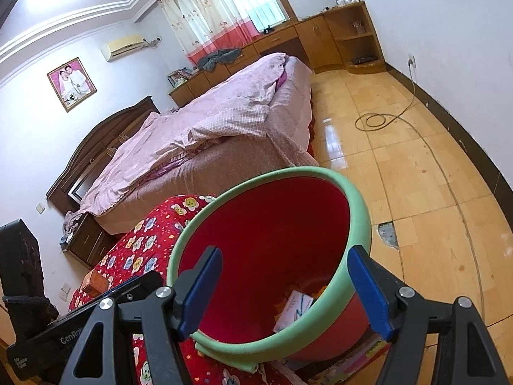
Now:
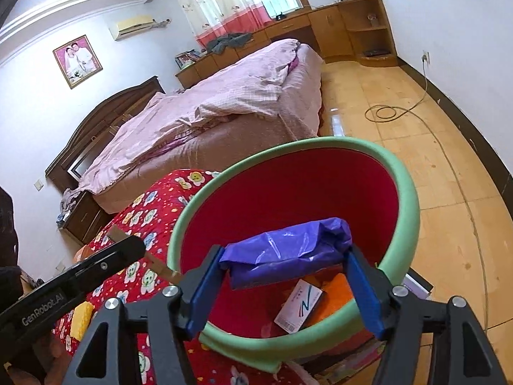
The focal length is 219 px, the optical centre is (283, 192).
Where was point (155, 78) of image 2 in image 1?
[149, 98]
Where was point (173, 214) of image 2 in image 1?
[171, 240]
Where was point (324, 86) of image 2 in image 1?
[315, 97]
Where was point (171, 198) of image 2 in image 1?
[168, 224]
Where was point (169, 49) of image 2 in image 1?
[161, 68]
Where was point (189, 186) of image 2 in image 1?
[184, 212]
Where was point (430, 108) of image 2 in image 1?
[419, 112]
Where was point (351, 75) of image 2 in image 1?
[340, 85]
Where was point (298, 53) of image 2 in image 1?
[286, 68]
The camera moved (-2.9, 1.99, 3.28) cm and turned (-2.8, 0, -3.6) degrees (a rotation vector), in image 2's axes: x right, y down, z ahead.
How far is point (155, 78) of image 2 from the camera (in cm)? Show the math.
Same point in image 1: (149, 98)
Lens distortion: too large to triangulate
Depth ~ 249.2 cm
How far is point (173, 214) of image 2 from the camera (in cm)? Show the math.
Same point in image 1: (171, 240)
Lens distortion: too large to triangulate
Depth ~ 30.3 cm
